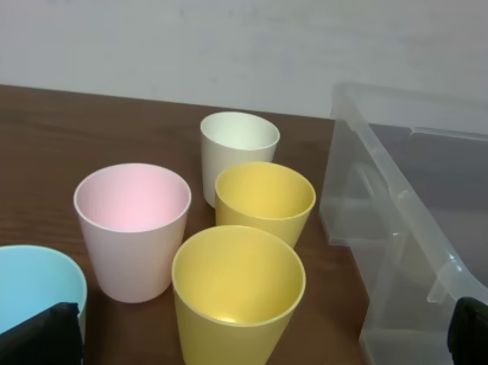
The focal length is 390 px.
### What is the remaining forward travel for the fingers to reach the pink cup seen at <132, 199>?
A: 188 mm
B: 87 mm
A

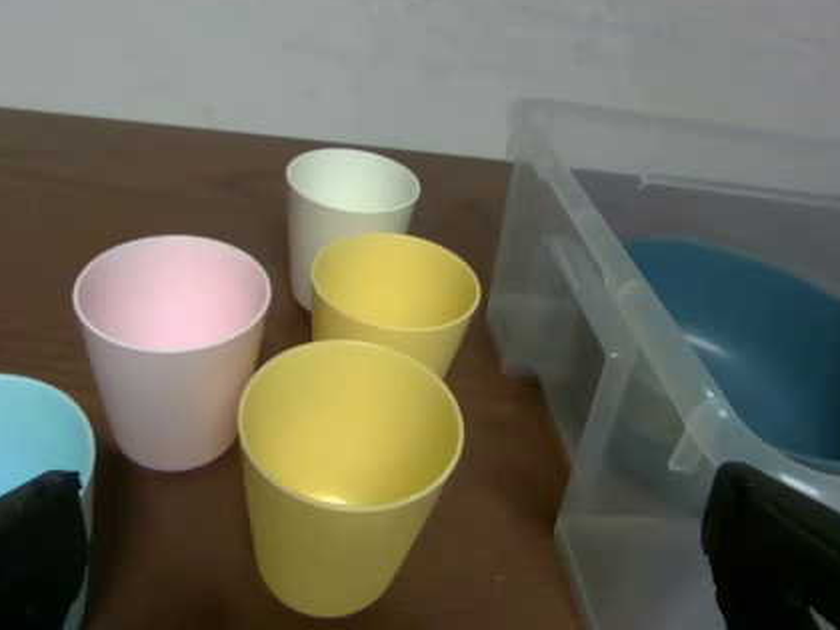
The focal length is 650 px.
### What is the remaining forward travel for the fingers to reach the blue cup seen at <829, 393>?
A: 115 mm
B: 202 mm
B

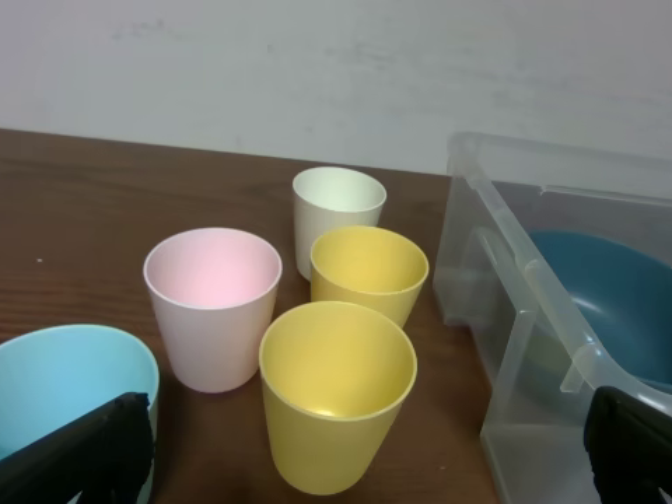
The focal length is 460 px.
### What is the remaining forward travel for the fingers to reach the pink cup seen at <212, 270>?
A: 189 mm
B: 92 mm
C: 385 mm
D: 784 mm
A

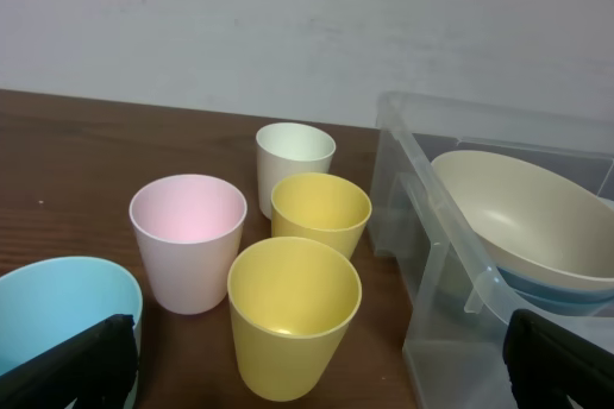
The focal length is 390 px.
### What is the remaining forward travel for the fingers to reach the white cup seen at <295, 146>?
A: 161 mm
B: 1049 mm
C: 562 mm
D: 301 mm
D

